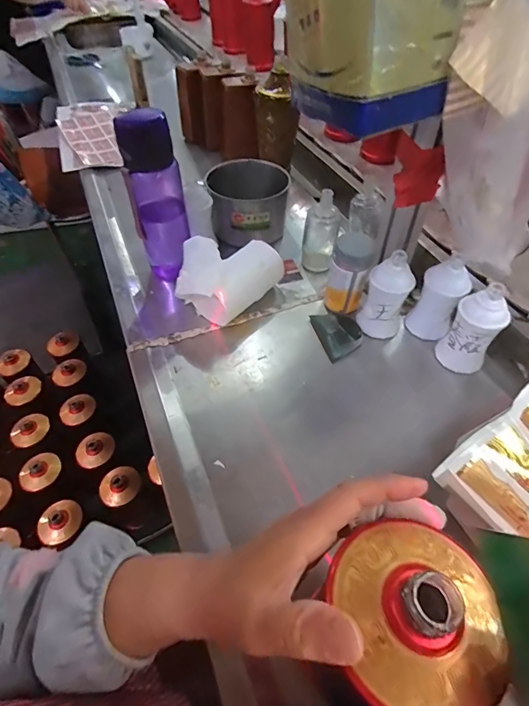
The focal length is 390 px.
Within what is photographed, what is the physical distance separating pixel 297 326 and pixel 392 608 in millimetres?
403

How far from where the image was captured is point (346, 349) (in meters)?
0.52

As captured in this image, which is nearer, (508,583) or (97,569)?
(508,583)

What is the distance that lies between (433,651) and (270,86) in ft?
2.72

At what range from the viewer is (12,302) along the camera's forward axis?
4.530 ft

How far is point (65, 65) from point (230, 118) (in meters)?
1.17

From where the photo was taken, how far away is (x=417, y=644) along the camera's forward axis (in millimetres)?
181

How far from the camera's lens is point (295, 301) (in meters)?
0.60

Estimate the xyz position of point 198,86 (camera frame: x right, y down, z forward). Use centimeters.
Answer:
(-15.0, -60.8, 88.7)

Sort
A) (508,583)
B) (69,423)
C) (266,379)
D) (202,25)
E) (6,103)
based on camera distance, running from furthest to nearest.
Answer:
1. (6,103)
2. (202,25)
3. (69,423)
4. (266,379)
5. (508,583)

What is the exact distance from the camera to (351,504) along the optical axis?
22.3cm

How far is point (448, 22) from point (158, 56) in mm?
1582

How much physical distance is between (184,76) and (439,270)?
0.77m

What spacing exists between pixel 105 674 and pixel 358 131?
452mm

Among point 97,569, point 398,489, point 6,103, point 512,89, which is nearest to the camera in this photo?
point 398,489

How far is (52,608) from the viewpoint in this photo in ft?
0.81

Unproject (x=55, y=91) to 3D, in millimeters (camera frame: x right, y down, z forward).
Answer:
(-945, -1183, 1760)

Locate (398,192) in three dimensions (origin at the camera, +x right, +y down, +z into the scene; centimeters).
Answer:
(16.3, -19.5, 47.4)

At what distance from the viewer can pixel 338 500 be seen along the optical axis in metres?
0.22

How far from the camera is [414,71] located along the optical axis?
315 mm

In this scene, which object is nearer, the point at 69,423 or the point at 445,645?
the point at 445,645

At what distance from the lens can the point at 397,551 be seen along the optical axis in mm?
212

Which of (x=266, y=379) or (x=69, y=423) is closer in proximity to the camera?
(x=266, y=379)
